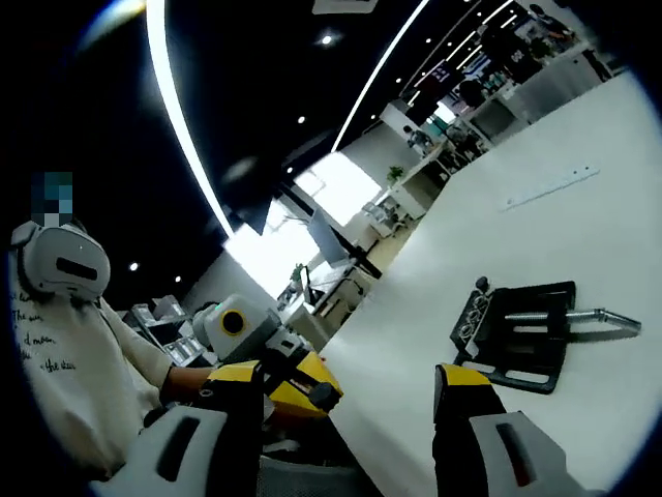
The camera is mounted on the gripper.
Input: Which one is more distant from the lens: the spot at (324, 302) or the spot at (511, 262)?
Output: That would be the spot at (324, 302).
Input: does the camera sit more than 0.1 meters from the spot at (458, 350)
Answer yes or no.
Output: Yes
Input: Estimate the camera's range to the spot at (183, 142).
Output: That's 1.086 meters.
